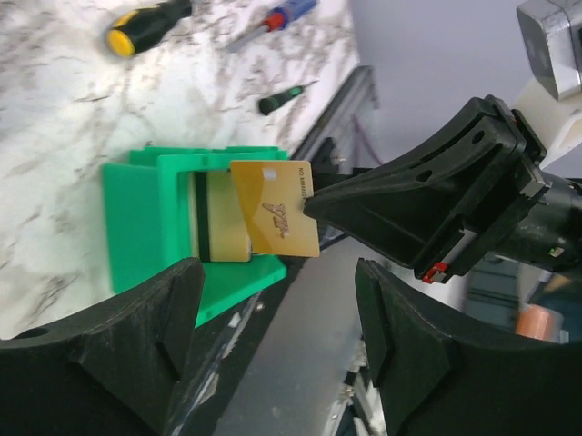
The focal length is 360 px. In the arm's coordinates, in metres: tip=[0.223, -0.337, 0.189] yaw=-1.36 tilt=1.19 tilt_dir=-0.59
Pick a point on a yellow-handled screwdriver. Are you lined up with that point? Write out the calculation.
Yellow-handled screwdriver: at (142, 27)
Spot straight below the gripper: (53, 228)
Gap right in the picture ≈ 0.056 m
Gap up in the picture ≈ 0.135 m
Picture right, in the arm's axes = (cos(yaw), sin(yaw)) = (cos(-1.36), sin(-1.36)) = (0.209, -0.978)
Picture up, in the arm's axes = (-sin(yaw), cos(yaw)) = (0.978, 0.209)
Move = gap right * picture right + gap up * picture up = 0.056 * (0.209, -0.978) + 0.135 * (0.978, 0.209) = (0.144, -0.027) m
New position = tip + move = (0.223, -0.337) + (0.144, -0.027) = (0.367, -0.364) m
Distance to move = sqrt(0.144^2 + (-0.027)^2) = 0.147 m
Lined up (within 0.02 m)? 0.147 >= 0.02, so no
